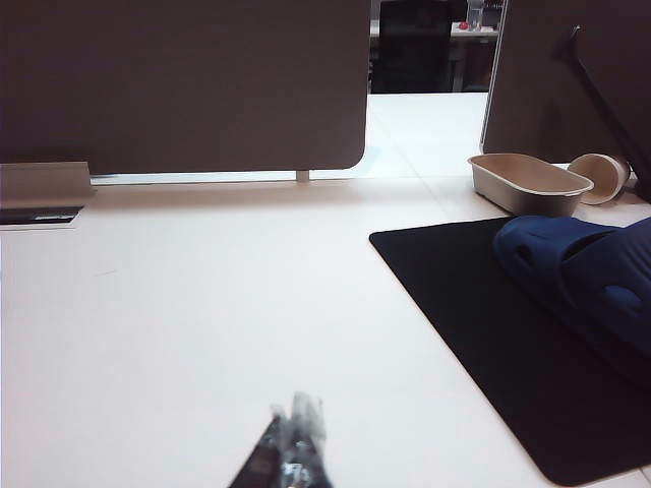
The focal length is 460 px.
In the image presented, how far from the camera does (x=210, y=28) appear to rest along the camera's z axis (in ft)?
2.114

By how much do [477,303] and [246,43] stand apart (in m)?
0.475

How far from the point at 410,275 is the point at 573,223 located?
0.182 metres

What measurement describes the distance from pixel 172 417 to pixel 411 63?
3.632 meters

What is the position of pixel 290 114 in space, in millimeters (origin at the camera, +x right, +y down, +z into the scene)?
(-63, -198, 715)

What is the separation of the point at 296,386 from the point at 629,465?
0.237m

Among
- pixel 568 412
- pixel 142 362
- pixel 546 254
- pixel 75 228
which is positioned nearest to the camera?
pixel 568 412

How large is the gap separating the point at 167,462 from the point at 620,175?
0.694 metres

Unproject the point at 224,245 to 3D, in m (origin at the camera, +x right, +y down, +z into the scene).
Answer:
(-0.134, 0.004, 0.578)

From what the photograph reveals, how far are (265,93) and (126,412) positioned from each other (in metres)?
0.498

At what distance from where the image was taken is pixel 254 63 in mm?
673

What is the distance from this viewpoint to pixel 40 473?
300 millimetres

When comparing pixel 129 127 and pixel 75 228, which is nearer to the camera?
pixel 75 228

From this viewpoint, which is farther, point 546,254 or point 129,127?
point 129,127

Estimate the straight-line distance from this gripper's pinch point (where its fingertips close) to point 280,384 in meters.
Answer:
0.288

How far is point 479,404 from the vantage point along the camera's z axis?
0.356 m

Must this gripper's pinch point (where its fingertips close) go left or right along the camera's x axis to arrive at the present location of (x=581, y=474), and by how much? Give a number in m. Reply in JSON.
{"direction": "right", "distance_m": 0.172}

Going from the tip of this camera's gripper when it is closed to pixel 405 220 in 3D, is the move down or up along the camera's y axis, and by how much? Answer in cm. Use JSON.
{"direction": "up", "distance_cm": 6.9}

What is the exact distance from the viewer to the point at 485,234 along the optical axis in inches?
23.85

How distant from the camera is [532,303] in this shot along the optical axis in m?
0.469

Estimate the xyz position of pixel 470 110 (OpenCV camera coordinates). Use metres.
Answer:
(0.382, -0.364, 1.275)

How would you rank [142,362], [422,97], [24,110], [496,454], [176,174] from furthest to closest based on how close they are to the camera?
[422,97] > [176,174] > [24,110] > [142,362] > [496,454]

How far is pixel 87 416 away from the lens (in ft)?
1.123

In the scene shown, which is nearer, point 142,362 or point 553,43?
point 142,362

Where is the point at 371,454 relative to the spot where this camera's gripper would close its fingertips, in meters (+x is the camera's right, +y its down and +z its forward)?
(0.036, 0.107, 0.220)

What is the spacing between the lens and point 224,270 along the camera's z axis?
1.717 feet

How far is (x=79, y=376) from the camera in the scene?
377 mm
